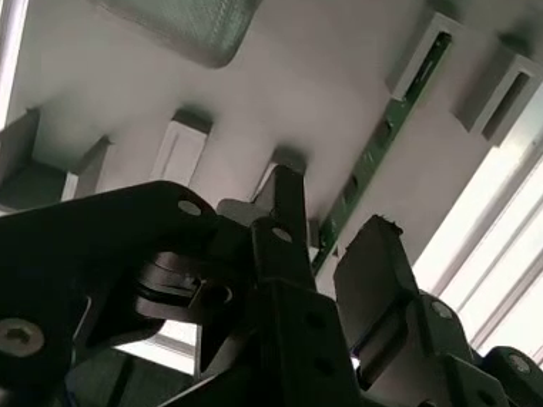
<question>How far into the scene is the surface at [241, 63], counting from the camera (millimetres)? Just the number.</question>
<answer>245</answer>
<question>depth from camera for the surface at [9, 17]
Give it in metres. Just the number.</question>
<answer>0.252</answer>
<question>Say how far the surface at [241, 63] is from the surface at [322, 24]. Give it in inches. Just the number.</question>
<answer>1.5</answer>
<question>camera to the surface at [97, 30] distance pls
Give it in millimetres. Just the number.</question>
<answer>243</answer>
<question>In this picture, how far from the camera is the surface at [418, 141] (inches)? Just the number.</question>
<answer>10.1</answer>
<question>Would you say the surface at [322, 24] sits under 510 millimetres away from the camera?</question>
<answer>Yes.</answer>
